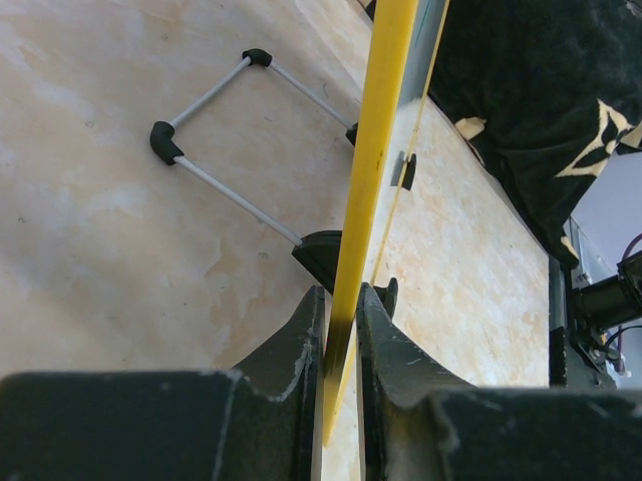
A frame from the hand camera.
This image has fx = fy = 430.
**What distance is the spot at (x=482, y=310) from the camera at?
a) 75.0 centimetres
b) 40.1 centimetres**
b)

**Estimate depth: the spot at (x=183, y=301).
a) 20.5 centimetres
b) 51.9 centimetres
c) 32.6 centimetres**
a)

**Could you estimate how far the spot at (x=23, y=280) is from the camera?
a) 52.0 centimetres
b) 16.7 centimetres
c) 29.5 centimetres
d) 91.6 centimetres**
b)

**How far do you reckon the spot at (x=183, y=301) is from the spot at (x=194, y=39)?
a) 19.5 centimetres
b) 10.6 centimetres**
a)

**Any idea how far the spot at (x=482, y=310) is from the spot at (x=23, y=280)?
a) 20.6 centimetres
b) 35.7 centimetres**
b)

**What distance separates the spot at (x=17, y=185) from the camera?
a) 11.6 centimetres
b) 18.2 centimetres
c) 7.3 centimetres
d) 4.7 centimetres**
b)

